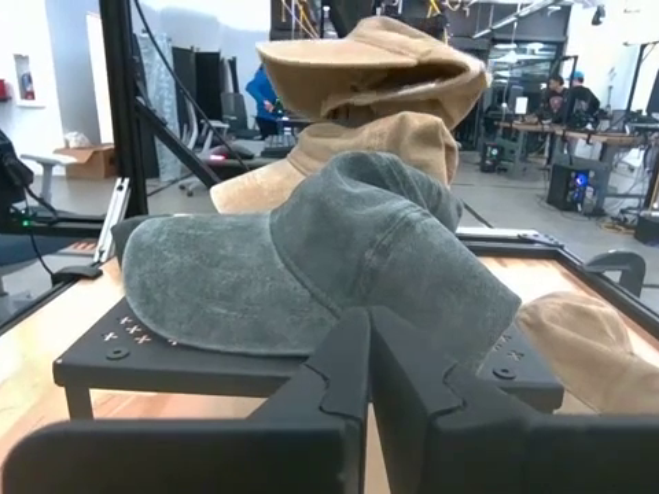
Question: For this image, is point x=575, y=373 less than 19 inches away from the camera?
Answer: yes

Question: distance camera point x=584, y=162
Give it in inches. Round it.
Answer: around 184 inches

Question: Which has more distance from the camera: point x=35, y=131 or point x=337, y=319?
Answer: point x=35, y=131

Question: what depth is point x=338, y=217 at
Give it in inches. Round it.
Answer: around 8 inches

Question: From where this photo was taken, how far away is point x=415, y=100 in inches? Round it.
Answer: around 13 inches

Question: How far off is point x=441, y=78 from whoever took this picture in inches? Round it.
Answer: around 13 inches

